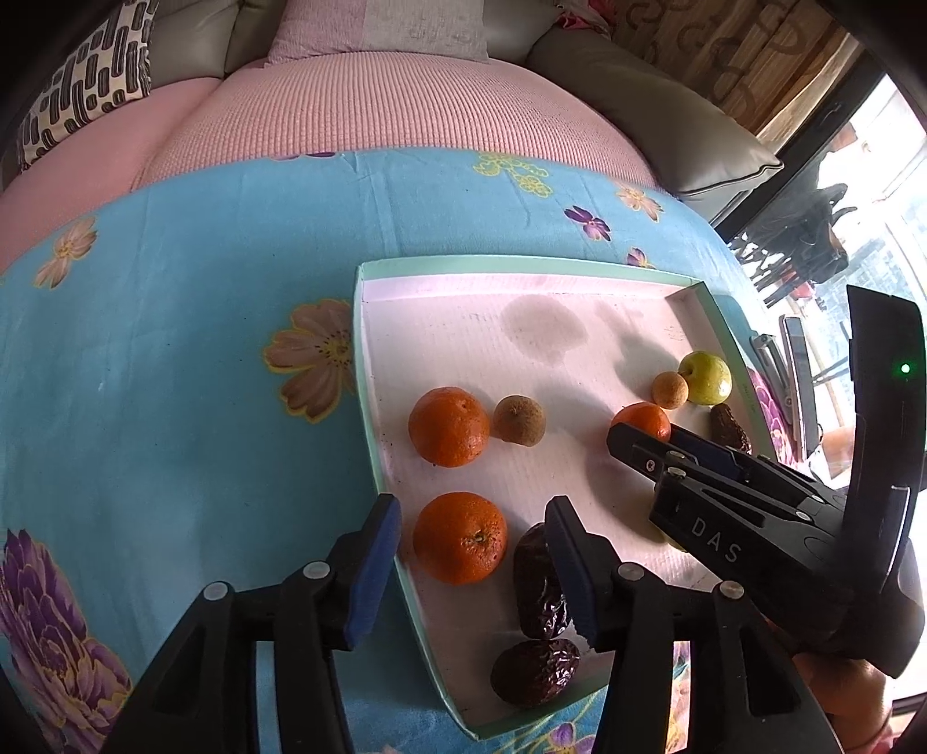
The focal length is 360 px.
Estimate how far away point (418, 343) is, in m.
0.19
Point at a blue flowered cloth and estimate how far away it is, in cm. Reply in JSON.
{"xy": [174, 348], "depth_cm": 14.8}
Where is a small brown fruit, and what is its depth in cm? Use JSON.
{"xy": [519, 421], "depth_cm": 16.3}
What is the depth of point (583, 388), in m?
0.20
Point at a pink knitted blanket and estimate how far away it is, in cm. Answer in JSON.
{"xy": [377, 111], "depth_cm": 27.4}
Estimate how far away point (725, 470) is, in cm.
14.8
